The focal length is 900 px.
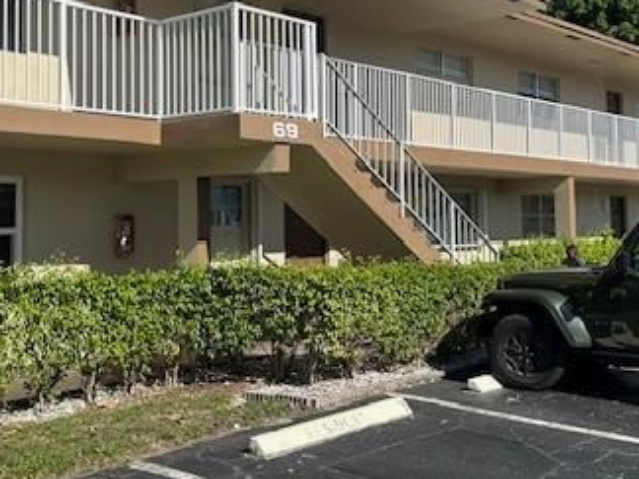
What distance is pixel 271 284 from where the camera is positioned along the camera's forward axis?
29.7ft

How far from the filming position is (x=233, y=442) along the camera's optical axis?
7.13 metres

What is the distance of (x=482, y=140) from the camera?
596 inches

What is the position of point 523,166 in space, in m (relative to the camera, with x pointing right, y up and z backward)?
(3.69, 1.33, -16.13)

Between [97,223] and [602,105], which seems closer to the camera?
[97,223]

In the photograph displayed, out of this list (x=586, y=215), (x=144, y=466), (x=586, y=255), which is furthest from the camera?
(x=586, y=215)

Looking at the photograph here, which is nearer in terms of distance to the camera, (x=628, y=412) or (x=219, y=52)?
(x=628, y=412)

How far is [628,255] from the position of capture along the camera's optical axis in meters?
8.51

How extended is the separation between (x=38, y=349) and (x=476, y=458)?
12.3ft

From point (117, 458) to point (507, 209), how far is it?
14485 mm

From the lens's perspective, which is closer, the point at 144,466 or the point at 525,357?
the point at 144,466

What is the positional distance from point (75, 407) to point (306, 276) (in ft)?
8.08

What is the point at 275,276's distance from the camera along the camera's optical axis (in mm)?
9060

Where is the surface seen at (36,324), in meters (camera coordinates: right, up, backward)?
(-2.40, -0.71, -7.79)

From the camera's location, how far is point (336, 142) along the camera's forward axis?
35.8ft

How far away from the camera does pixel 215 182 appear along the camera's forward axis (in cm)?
1383

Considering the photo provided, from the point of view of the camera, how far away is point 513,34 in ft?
58.9

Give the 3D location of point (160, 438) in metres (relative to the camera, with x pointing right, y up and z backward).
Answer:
(-1.22, -1.53, -7.14)

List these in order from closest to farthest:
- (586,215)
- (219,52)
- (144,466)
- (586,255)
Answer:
(144,466) → (219,52) → (586,255) → (586,215)

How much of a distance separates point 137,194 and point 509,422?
6.85m

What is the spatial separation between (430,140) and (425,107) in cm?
58

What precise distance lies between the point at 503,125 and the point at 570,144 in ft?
8.52

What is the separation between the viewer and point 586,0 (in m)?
42.9
